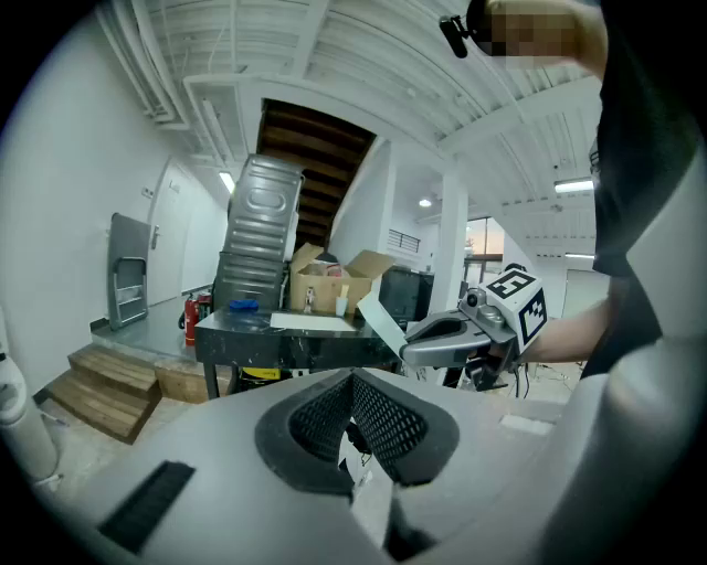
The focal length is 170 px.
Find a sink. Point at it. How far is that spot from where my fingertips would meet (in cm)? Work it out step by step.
Where the fingertips would meet: at (364, 359), depth ≈ 11.0 cm
Sink: at (312, 321), depth ≈ 87.5 cm
Ahead = object depth - fingertip depth = 87.5 - 11.0 = 76.5 cm
Right of the fingertips ≈ -22.9 cm
Down from the fingertips ≈ 15.7 cm
Distance = √(ahead² + right² + down²) = √(76.5² + (-22.9)² + 15.7²) = 81.4 cm
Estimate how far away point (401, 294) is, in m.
1.786
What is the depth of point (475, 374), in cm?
17.2
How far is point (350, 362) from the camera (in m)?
0.718
